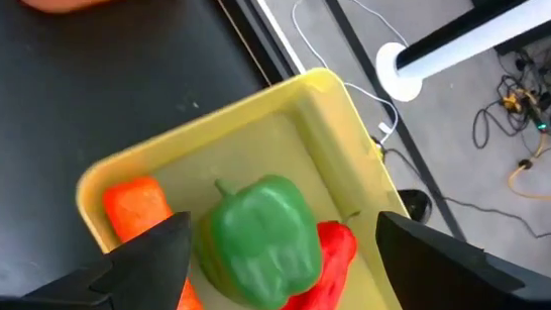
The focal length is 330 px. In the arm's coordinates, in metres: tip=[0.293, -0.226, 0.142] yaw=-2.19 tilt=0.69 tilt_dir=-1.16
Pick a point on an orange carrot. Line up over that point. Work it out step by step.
Orange carrot: at (137, 212)
Where the gripper would land: (219, 236)
Gap right in the picture ≈ -0.044 m
Gap up in the picture ≈ 0.014 m
Picture right, in the arm's axes = (cos(yaw), sin(yaw)) = (cos(-2.19), sin(-2.19)) = (-0.580, -0.814)
Picture up, in the arm's axes = (-sin(yaw), cos(yaw)) = (0.814, -0.580)
Move = gap right · picture right + gap up · picture up = -0.044 · (-0.580, -0.814) + 0.014 · (0.814, -0.580) = (0.037, 0.028) m
New position = tip + move = (0.293, -0.226) + (0.037, 0.028) = (0.330, -0.198) m
Length of the move = √(0.037² + 0.028²) = 0.046 m
Lined up already (within 0.02 m)? 0.046 ≥ 0.02, so no
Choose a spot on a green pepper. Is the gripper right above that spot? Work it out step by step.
Green pepper: at (258, 241)
Where the gripper would land: (219, 236)
Gap right in the picture ≈ 0.021 m
Gap up in the picture ≈ -0.002 m
Picture right, in the arm's axes = (cos(yaw), sin(yaw)) = (cos(-2.19), sin(-2.19)) = (-0.580, -0.814)
Picture up, in the arm's axes = (-sin(yaw), cos(yaw)) = (0.814, -0.580)
Move = gap right · picture right + gap up · picture up = 0.021 · (-0.580, -0.814) + (-0.002) · (0.814, -0.580) = (-0.014, -0.016) m
New position = tip + move = (0.293, -0.226) + (-0.014, -0.016) = (0.279, -0.242) m
Length of the move = √((-0.014)² + (-0.016)²) = 0.021 m
Lined up (within 0.02 m)? 0.021 ≥ 0.02, so no
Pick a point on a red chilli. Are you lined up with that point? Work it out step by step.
Red chilli: at (320, 299)
Where the gripper would land: (219, 236)
Gap right in the picture ≈ 0.087 m
Gap up in the picture ≈ -0.043 m
Picture right, in the arm's axes = (cos(yaw), sin(yaw)) = (cos(-2.19), sin(-2.19)) = (-0.580, -0.814)
Picture up, in the arm's axes = (-sin(yaw), cos(yaw)) = (0.814, -0.580)
Move = gap right · picture right + gap up · picture up = 0.087 · (-0.580, -0.814) + (-0.043) · (0.814, -0.580) = (-0.085, -0.046) m
New position = tip + move = (0.293, -0.226) + (-0.085, -0.046) = (0.208, -0.272) m
Length of the move = √((-0.085)² + (-0.046)²) = 0.097 m
Lined up (within 0.02 m)? 0.097 ≥ 0.02, so no
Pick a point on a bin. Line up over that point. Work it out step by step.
Bin: at (345, 105)
Where the gripper would land: (219, 236)
Gap right in the picture ≈ 0.091 m
Gap up in the picture ≈ 0.095 m
Picture right, in the arm's axes = (cos(yaw), sin(yaw)) = (cos(-2.19), sin(-2.19)) = (-0.580, -0.814)
Picture up, in the arm's axes = (-sin(yaw), cos(yaw)) = (0.814, -0.580)
Move = gap right · picture right + gap up · picture up = 0.091 · (-0.580, -0.814) + 0.095 · (0.814, -0.580) = (0.025, -0.129) m
New position = tip + move = (0.293, -0.226) + (0.025, -0.129) = (0.318, -0.355) m
Length of the move = √(0.025² + (-0.129)²) = 0.131 m
Lined up already (within 0.02 m)? 0.131 ≥ 0.02, so no
